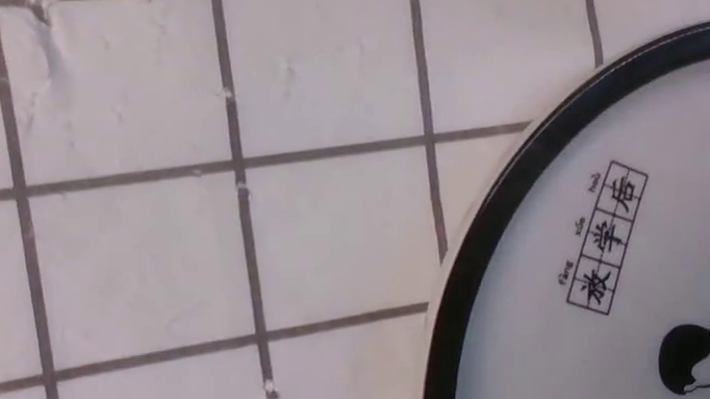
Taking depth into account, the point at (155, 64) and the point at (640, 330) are 13.6 cm apart.
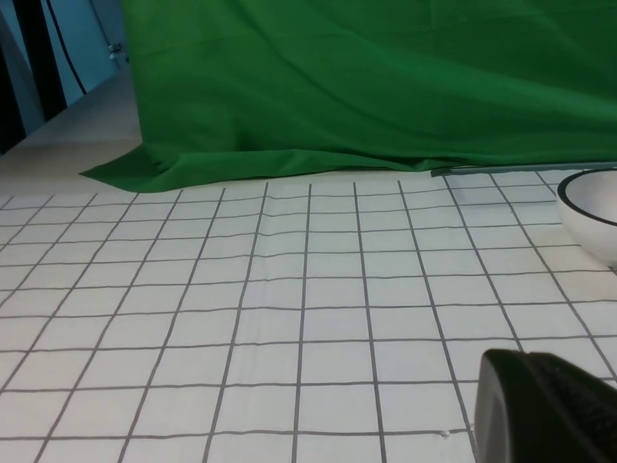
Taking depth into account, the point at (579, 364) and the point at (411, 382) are 10.5 cm apart.
